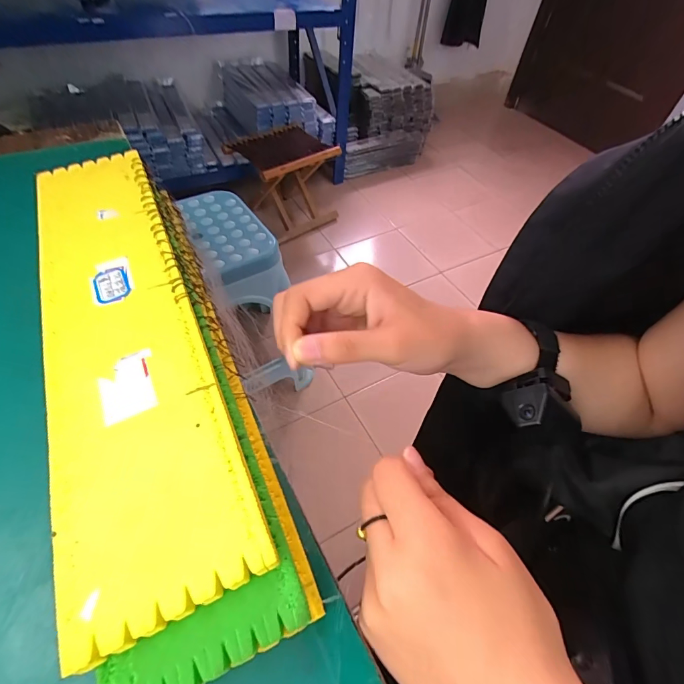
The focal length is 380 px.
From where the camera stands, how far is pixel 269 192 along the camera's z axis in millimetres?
1549

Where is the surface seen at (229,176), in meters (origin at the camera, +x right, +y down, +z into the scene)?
(-0.464, -0.686, 1.590)

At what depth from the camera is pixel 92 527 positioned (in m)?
0.161

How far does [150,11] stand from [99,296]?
4.331ft

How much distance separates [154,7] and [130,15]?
72 mm

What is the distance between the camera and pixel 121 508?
164 millimetres

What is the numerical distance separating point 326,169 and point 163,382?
6.401 feet

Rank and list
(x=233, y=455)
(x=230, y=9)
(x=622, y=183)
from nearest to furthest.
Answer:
(x=233, y=455), (x=622, y=183), (x=230, y=9)

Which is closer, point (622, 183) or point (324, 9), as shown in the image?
point (622, 183)

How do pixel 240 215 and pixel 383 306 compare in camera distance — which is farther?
pixel 240 215

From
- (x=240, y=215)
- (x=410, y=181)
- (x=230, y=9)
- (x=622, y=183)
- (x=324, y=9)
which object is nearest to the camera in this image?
(x=622, y=183)

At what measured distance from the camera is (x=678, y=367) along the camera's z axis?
27.7 cm

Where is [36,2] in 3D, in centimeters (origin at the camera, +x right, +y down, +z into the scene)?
(-94.0, -104.5, 118.1)

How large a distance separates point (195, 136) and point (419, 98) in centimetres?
122.4

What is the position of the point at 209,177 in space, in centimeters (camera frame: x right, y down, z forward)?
(-53.7, -67.1, 156.2)

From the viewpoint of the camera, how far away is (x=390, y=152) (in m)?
1.992

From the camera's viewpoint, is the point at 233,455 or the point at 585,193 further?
the point at 585,193

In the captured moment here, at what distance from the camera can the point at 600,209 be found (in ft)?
0.756

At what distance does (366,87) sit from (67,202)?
195.3 centimetres

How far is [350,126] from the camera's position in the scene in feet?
6.105

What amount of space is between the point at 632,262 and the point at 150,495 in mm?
300

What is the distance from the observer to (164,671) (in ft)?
0.472

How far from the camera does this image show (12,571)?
189 mm
